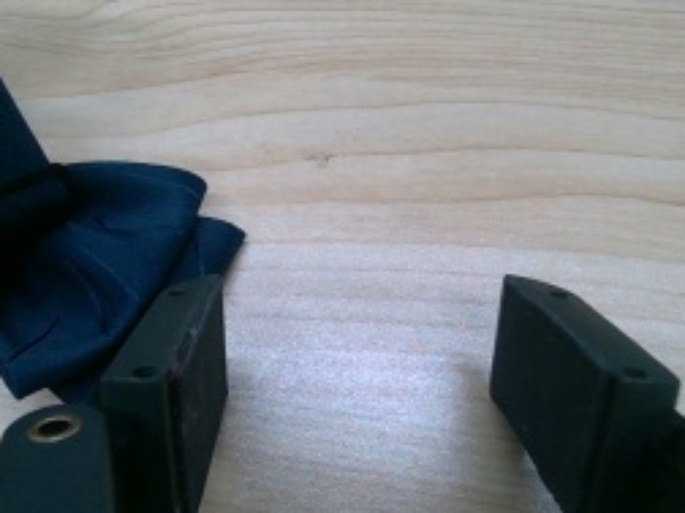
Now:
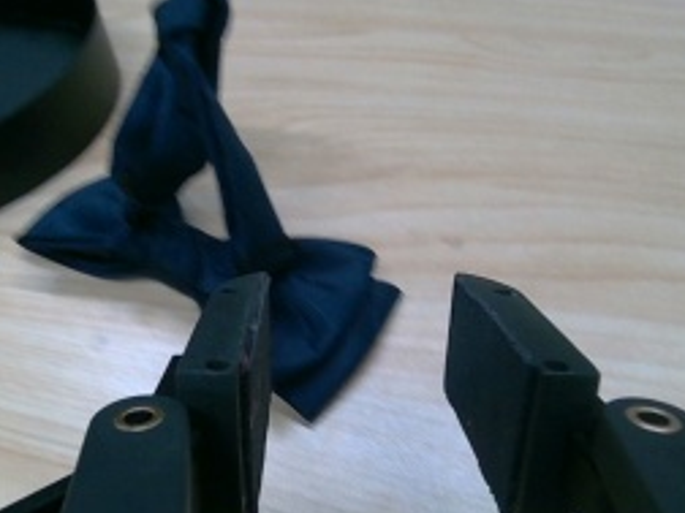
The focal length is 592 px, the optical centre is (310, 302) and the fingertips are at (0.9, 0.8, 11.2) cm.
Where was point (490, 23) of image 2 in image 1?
out of view
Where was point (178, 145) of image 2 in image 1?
out of view
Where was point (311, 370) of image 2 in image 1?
[100, 359]
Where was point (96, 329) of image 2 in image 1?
out of view
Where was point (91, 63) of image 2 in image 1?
out of view
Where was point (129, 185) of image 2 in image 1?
out of view
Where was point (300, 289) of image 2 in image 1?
[81, 239]
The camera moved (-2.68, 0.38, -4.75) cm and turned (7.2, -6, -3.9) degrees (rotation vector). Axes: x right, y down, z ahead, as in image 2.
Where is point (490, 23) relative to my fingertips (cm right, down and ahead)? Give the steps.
Match in image 1: out of view, so can't triangulate
Depth by eye ≈ 26.4 cm
Right of the camera ≈ 8.1 cm
Down from the camera ≈ -12.6 cm
Offset = (right, down, depth) - fingertips = (8.1, -12.6, 26.4) - (0.9, 0.8, 11.2) = (7.2, -13.4, 15.2) cm
Would the fingertips close on that exact spot? no
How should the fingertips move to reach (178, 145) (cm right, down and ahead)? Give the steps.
Match in image 1: out of view, so can't triangulate
Depth by eye ≈ 15.3 cm
Right of the camera = (x - centre x) × depth / focal length = (178 - 310) × 15.3 / 592 = -3.4 cm
Down from the camera = (y - centre y) × depth / focal length = (145 - 302) × 15.3 / 592 = -4.1 cm
Offset = (right, down, depth) - fingertips = (-3.4, -4.1, 15.3) - (0.9, 0.8, 11.2) = (-4.3, -4.9, 4.1) cm
Would the fingertips close on that exact spot? no
